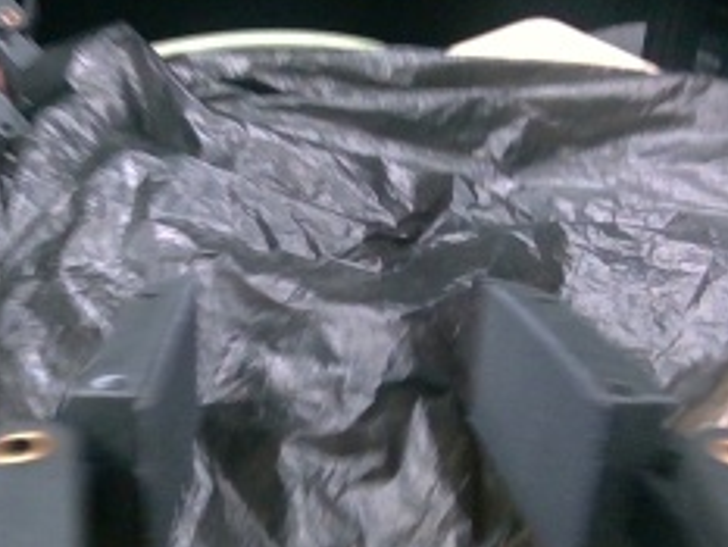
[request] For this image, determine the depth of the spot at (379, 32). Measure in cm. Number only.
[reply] 128.1
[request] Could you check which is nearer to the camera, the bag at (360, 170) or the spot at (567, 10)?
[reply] bag at (360, 170)
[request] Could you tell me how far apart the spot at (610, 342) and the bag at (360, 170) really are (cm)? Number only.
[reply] 10.0
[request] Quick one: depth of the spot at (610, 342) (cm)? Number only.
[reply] 8.1
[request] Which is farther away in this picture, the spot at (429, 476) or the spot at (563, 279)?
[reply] spot at (563, 279)
